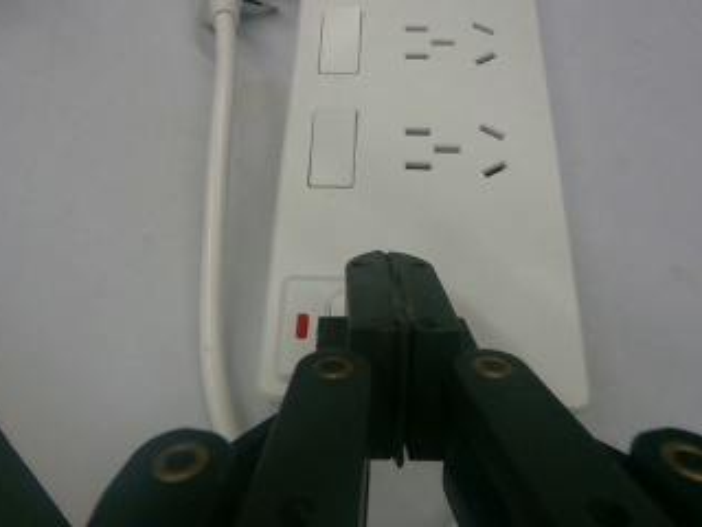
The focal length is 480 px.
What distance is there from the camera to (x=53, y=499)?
0.448 ft

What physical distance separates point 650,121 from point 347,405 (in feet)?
0.583

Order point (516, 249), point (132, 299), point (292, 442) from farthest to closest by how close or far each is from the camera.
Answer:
1. point (132, 299)
2. point (516, 249)
3. point (292, 442)

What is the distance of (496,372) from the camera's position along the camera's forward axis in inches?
2.78

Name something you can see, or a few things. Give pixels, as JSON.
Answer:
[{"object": "main switch", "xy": [338, 304]}]

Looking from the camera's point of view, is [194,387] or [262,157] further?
[262,157]

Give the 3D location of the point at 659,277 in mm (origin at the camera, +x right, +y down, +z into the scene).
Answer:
(101, 5, 157)

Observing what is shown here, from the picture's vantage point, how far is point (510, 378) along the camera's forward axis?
0.068 meters

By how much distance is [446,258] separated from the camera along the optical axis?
0.136 metres

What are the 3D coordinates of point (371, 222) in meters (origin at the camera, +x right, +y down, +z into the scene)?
(0.006, -0.012, 0.140)

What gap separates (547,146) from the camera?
148mm

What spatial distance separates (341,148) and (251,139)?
0.157ft

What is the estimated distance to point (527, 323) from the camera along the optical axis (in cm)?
12.8

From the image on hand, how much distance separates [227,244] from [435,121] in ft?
0.265

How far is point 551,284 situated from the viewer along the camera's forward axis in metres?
0.132

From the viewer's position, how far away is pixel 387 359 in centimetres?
7.7
